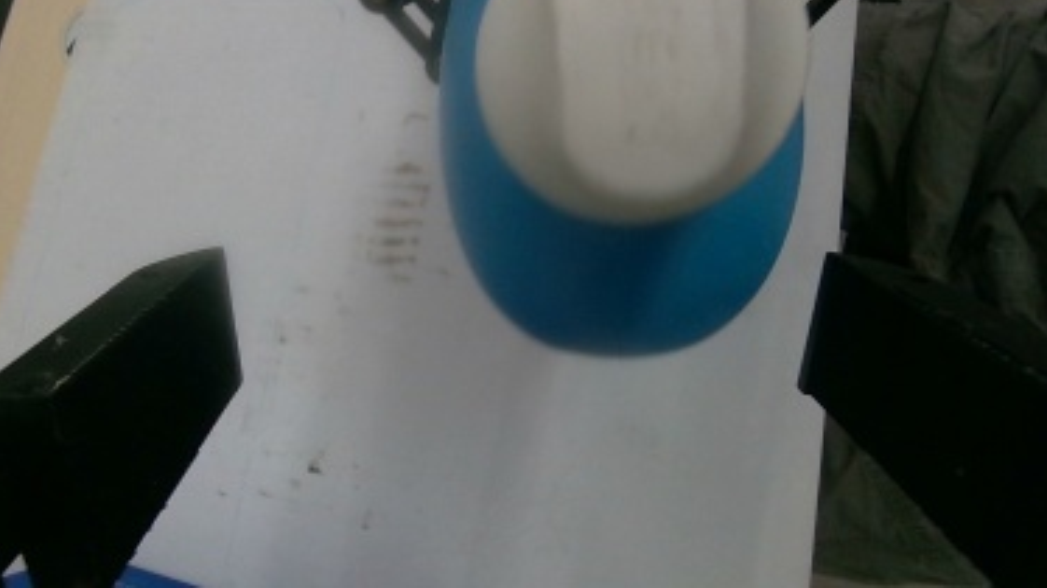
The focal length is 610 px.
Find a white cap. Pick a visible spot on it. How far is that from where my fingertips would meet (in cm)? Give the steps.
Where the fingertips would meet: at (512, 287), depth ~ 11.2 cm
White cap: at (642, 35), depth ~ 5.7 cm
Ahead = object depth - fingertip depth = 5.7 - 11.2 = -5.5 cm
Right of the fingertips ~ 0.7 cm
Down from the fingertips ~ -2.7 cm
Distance = sqrt(ahead**2 + right**2 + down**2) = sqrt((-5.5)**2 + 0.7**2 + (-2.7)**2) = 6.2 cm
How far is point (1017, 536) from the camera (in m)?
0.062
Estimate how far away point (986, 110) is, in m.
0.412
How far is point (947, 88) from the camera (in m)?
0.419
